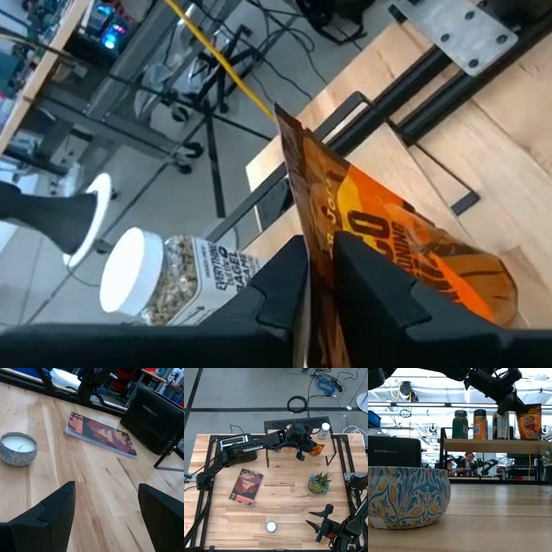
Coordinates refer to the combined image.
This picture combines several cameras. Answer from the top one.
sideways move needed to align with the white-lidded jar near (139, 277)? left by 3.3 inches
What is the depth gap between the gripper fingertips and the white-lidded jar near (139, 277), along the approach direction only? 2.4 inches
